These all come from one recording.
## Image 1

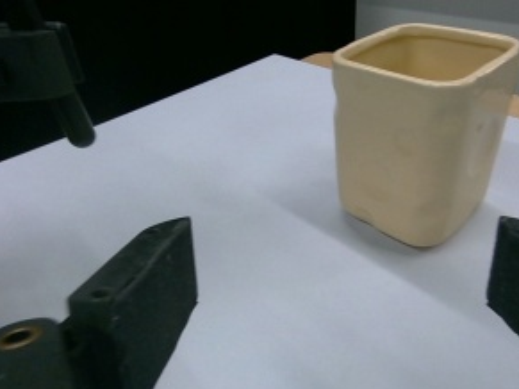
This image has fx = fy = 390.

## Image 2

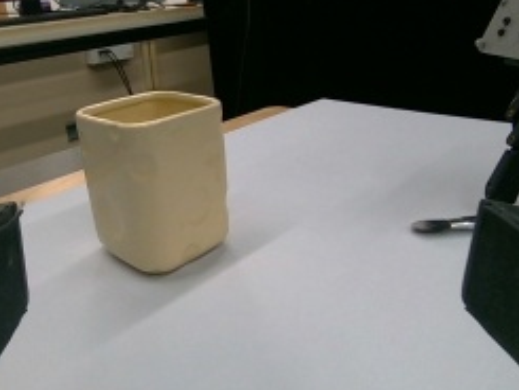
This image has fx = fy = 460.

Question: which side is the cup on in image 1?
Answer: Right

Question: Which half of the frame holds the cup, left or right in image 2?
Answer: Left

